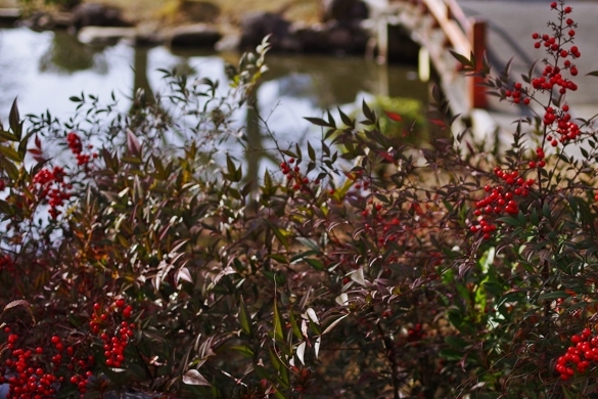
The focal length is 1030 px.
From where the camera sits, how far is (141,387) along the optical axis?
12.5 feet

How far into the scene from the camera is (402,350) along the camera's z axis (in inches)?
161

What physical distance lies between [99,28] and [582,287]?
22.0 metres

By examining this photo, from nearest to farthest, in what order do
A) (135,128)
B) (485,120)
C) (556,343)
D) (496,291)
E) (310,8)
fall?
(556,343)
(496,291)
(135,128)
(485,120)
(310,8)

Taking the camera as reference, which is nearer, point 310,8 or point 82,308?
point 82,308

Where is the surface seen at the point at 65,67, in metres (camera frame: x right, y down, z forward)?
(-4.77, -2.71, 21.19)

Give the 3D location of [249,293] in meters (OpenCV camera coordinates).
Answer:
(-0.19, 0.37, 4.03)

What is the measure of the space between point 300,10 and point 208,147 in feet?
55.8

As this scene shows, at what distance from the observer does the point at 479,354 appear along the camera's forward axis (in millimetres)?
3759

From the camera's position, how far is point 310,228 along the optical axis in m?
3.91

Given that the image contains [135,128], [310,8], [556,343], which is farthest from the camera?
[310,8]

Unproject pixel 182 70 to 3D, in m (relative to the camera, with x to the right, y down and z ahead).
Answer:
(-2.17, -2.41, 19.21)

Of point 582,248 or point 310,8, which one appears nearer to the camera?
point 582,248

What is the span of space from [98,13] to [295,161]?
2121 cm

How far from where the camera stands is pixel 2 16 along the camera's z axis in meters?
25.6

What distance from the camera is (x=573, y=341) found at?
2880 mm

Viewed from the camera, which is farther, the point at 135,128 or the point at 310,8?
the point at 310,8

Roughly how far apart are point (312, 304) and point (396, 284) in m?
0.52

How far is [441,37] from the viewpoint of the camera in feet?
54.9

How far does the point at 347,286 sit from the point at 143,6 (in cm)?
2273

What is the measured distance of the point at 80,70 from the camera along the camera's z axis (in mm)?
20940

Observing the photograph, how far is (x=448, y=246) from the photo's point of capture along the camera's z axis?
12.7 ft

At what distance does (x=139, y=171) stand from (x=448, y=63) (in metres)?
11.8
